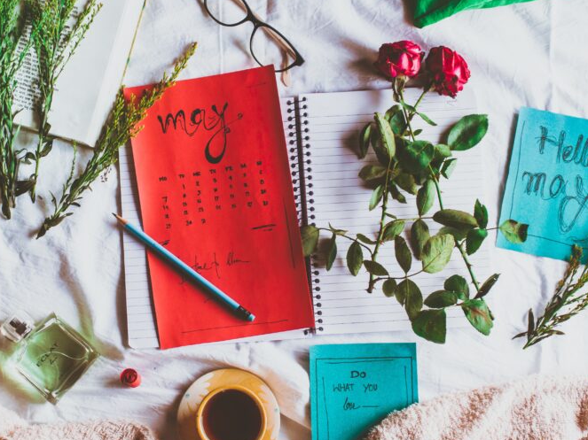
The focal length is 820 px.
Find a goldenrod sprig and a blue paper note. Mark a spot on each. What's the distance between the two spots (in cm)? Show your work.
Goldenrod sprig: at (111, 143), depth ≈ 75.6 cm
Blue paper note: at (563, 181), depth ≈ 79.0 cm
Difference across the image ≈ 43.1 cm
Depth difference = 79.0 - 75.6 = 3.4 cm
Distance = √(difference across the image² + depth difference²) = √(43.1² + 3.4²) = 43.2 cm
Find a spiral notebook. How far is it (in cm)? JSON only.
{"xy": [332, 204], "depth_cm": 78.1}
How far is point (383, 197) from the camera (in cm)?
76.4
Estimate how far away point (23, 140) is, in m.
0.776
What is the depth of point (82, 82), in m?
0.770
